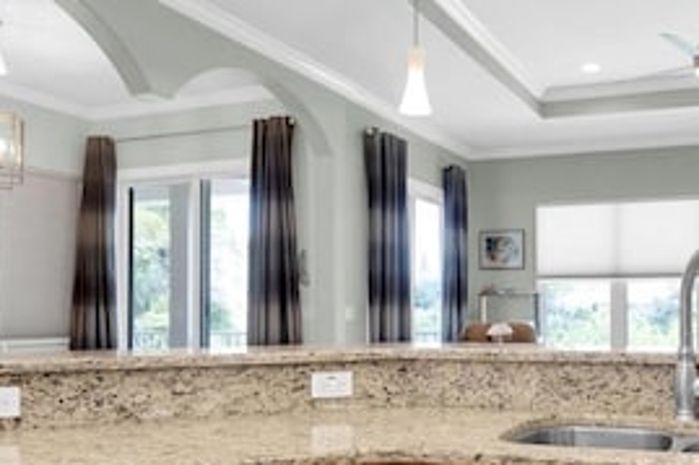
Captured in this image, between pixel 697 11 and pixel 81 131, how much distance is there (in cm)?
489

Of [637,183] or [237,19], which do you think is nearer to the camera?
[237,19]

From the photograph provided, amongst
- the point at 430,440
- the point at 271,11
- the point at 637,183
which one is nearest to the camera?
the point at 430,440

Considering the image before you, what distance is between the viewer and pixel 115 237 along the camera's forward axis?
6.95 meters

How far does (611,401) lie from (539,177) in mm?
5578

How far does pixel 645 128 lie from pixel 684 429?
16.9ft

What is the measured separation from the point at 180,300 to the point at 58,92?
1.80 meters

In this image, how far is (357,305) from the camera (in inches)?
227

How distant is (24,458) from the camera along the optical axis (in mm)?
1805

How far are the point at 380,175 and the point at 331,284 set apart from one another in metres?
0.89

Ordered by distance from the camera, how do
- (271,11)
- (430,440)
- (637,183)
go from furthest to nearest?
(637,183), (271,11), (430,440)

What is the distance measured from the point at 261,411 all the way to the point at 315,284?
3283 mm

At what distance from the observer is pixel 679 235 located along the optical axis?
272 inches

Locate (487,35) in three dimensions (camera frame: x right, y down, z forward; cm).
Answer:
(88, -123, 501)

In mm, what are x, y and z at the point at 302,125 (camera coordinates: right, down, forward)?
(-277, -723, 5731)

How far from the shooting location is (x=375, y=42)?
473cm

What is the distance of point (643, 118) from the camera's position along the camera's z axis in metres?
6.24

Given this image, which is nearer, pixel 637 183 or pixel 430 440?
pixel 430 440

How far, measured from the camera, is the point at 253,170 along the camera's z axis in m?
5.92

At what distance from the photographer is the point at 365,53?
492 centimetres

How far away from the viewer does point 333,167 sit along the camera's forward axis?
5588mm

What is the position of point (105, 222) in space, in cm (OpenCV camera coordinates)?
(-185, -7, 687)
